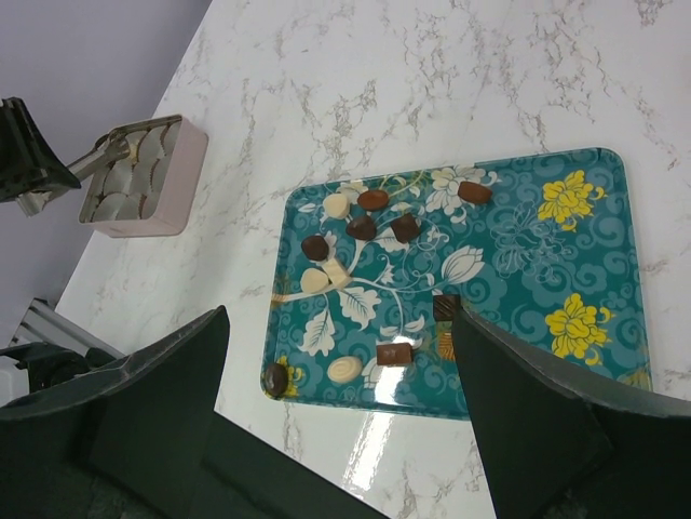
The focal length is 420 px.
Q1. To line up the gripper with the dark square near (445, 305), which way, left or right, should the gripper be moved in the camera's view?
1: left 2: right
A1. 2

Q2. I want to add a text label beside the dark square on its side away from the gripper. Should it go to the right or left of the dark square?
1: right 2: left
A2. 1

